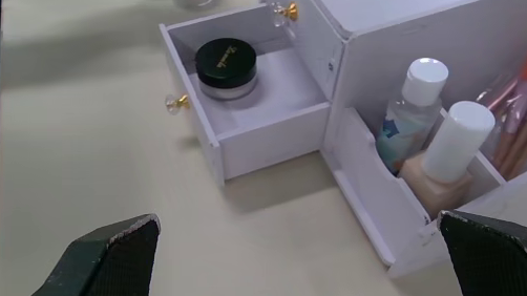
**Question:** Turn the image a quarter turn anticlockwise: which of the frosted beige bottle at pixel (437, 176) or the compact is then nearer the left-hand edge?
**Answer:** the compact

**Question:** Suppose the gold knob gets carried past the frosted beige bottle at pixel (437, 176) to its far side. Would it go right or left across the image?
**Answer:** right

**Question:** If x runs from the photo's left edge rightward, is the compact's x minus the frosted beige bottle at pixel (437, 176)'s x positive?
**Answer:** no

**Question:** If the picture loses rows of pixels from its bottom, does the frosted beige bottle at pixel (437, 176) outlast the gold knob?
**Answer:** no

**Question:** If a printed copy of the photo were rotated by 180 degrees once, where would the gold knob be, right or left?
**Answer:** right

